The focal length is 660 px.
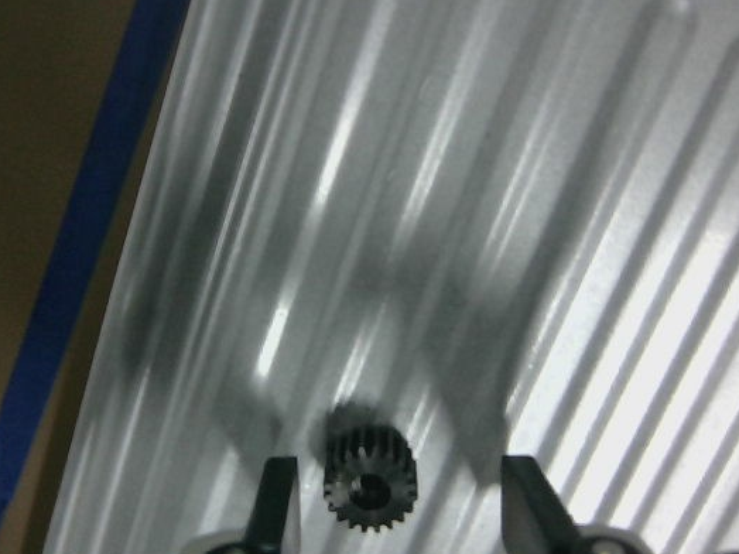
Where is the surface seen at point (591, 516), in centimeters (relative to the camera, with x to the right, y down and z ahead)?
(5.4, 5.9, 16.5)

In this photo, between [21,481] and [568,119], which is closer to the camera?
[568,119]

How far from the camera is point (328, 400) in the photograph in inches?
6.09

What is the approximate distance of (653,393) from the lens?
15.6 cm

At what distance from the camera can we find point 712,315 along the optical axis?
0.497 ft

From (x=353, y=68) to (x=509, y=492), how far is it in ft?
0.323

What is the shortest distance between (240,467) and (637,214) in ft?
0.356

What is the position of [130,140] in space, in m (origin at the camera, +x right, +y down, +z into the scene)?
(-0.051, -0.029, 0.139)

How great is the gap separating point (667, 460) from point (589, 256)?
5.5cm

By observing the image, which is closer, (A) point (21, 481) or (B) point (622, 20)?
(B) point (622, 20)

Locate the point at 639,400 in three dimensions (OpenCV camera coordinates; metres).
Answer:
(0.063, 0.029, 0.157)

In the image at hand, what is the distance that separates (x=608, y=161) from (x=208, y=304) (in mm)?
93

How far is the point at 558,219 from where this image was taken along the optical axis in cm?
14.5

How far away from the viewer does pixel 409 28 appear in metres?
0.133

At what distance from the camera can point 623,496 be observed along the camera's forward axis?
6.44 inches

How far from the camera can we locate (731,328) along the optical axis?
0.152 m

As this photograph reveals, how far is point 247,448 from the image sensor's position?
0.158 meters

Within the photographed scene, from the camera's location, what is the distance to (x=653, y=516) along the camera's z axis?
0.165m

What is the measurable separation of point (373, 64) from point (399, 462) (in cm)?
8.5

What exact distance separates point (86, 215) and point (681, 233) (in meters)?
0.131
